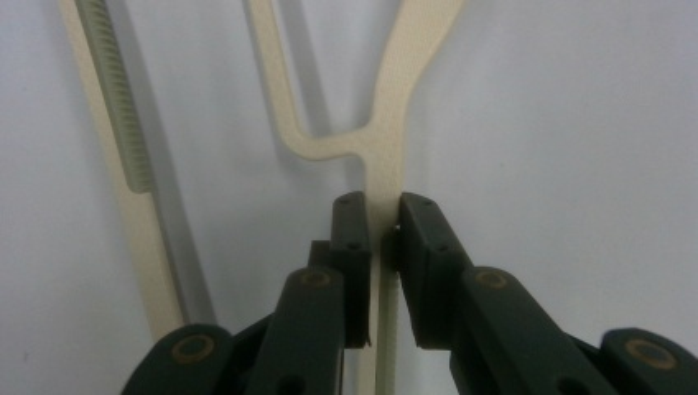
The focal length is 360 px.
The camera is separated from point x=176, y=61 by 111 mm.
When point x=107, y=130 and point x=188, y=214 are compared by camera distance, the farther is point x=188, y=214.
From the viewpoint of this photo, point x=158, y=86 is 112 mm away.
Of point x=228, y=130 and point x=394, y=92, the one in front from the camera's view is point x=394, y=92.
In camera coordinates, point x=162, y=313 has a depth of 104 mm.
